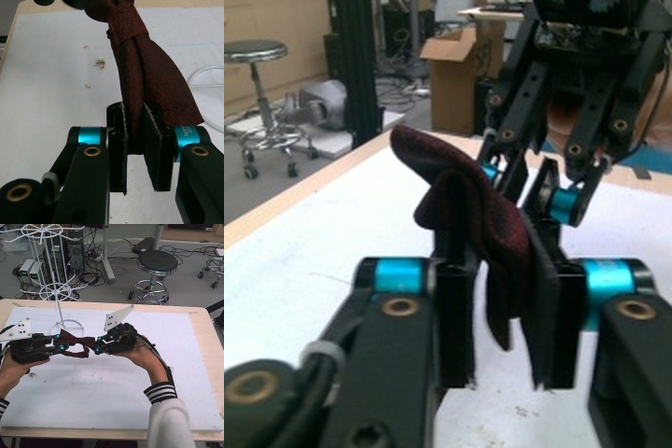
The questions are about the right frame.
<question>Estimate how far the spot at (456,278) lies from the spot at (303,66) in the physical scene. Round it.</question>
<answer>about 358 centimeters</answer>
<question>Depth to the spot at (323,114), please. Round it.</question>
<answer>about 234 centimeters</answer>
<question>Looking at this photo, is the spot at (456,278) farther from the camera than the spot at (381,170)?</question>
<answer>no</answer>
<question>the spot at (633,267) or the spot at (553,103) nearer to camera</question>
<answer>the spot at (633,267)</answer>
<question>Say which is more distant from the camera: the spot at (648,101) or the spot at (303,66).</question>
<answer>the spot at (303,66)</answer>
